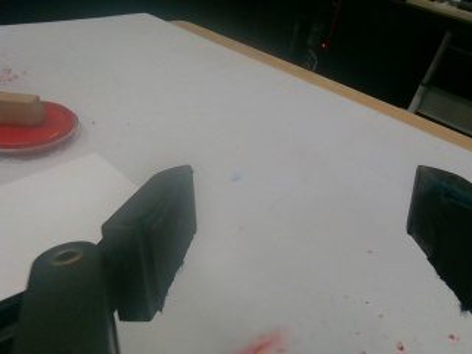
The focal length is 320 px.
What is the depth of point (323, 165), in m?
0.330
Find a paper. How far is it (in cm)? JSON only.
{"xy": [46, 210], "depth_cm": 22.4}
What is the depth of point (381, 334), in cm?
19.7
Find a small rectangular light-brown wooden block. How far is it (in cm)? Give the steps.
Position in the image: (14, 108)
Endpoints: (13, 93), (13, 124)
Apparent size = 124 - 93 = 31 px
Actual size ~ 2.6 cm
Depth = focal length * actual size / apparent size = 320 * 2.6 / 31 = 26.8 cm
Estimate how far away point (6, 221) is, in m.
0.212
